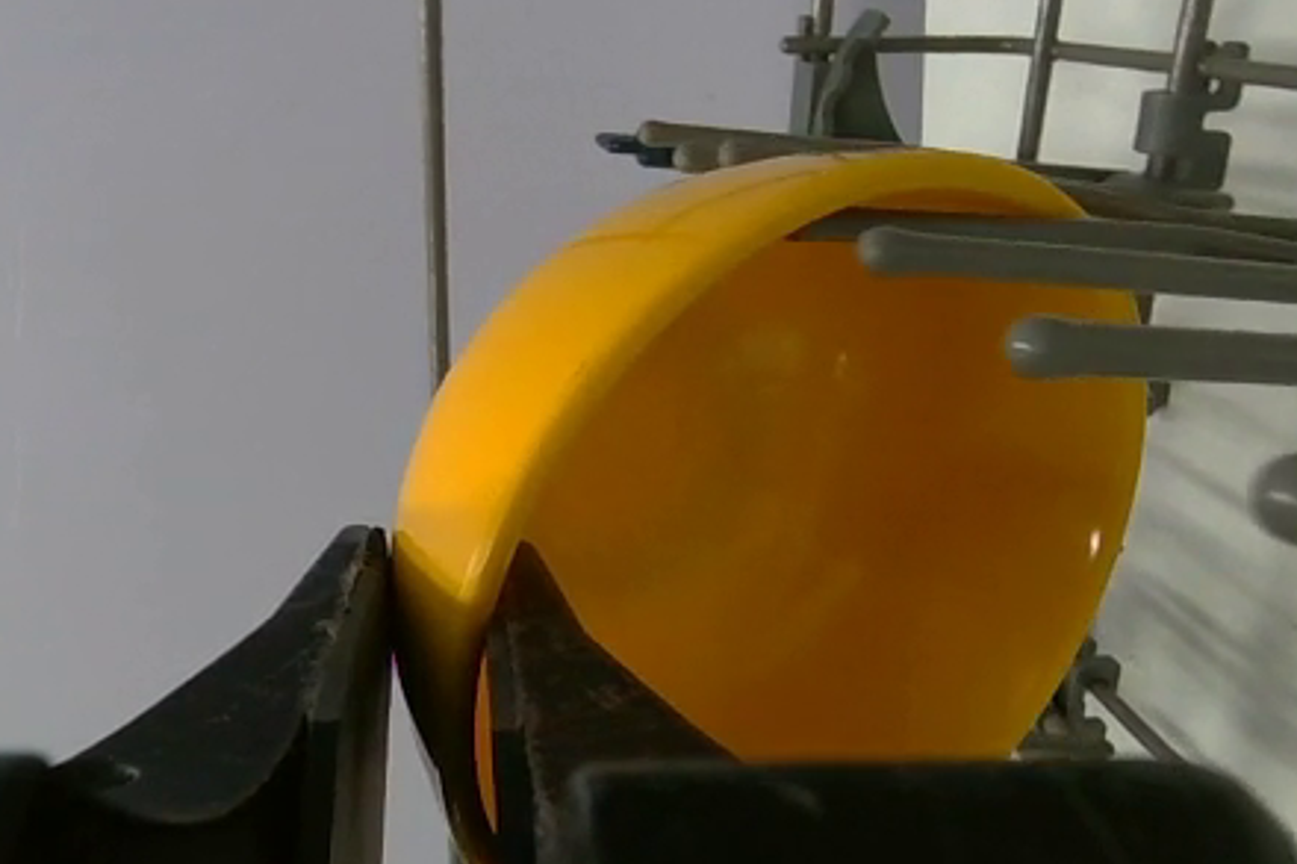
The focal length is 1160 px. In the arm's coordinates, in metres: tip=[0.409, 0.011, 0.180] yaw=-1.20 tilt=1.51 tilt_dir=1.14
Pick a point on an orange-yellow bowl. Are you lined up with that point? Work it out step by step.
Orange-yellow bowl: pixel (782, 473)
Where the gripper would land if lowered straight down: (1127, 531)
Offset right in the picture: about -0.020 m
Offset up in the picture: about 0.006 m
Picture right, in the arm's axes = (cos(yaw), sin(yaw)) = (cos(-1.20), sin(-1.20)) = (0.362, -0.932)
Picture up, in the arm's axes = (-sin(yaw), cos(yaw)) = (0.932, 0.362)
Move = offset right * picture right + offset up * picture up = -0.020 * (0.362, -0.932) + 0.006 * (0.932, 0.362) = (-0.002, 0.021) m
New position = tip + move = (0.409, 0.011) + (-0.002, 0.021) = (0.407, 0.032) m
Length of the move = sqrt((-0.002)^2 + 0.021^2) = 0.021 m
Lined up (within 0.02 m)? 0.021 >= 0.02, so no
